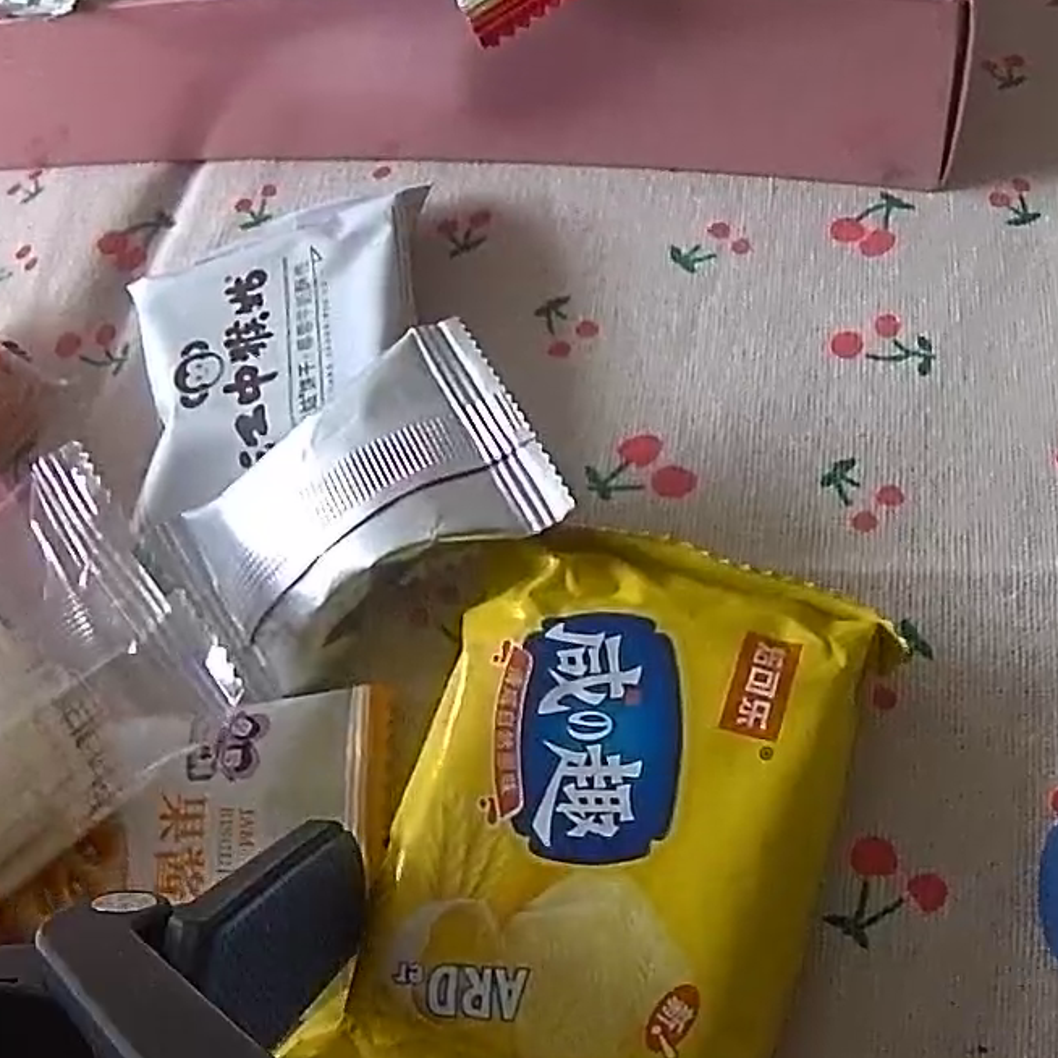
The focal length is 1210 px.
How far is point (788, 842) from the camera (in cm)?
14.5
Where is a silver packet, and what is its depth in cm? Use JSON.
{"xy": [418, 455], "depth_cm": 16.6}
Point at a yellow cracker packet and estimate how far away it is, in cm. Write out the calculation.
Position in the image: (623, 798)
Edge pixels: (406, 788), (813, 912)
Size in the image = sqrt((813 - 406)^2 + (912 - 788)^2) = 425 px
True size: about 5.3 cm
Distance = focal length * true size / size in the image = 1210 * 5.3 / 425 = 15.1 cm
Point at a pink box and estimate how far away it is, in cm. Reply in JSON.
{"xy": [355, 60], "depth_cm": 20.8}
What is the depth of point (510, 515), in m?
0.163
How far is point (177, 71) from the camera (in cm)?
21.4
